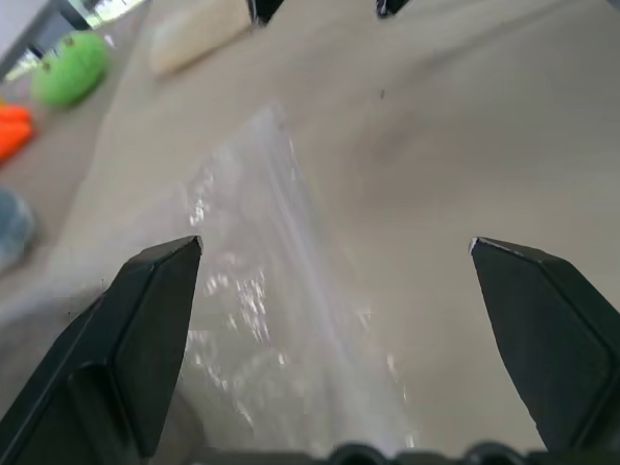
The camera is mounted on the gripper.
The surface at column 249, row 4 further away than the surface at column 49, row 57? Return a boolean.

false

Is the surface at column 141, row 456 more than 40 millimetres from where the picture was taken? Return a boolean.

true

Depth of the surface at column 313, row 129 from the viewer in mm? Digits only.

231

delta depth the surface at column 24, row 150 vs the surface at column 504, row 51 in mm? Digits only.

190

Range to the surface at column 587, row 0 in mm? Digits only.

202

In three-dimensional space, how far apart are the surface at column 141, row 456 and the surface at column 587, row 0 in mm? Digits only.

261

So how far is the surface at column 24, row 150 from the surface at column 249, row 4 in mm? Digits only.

340

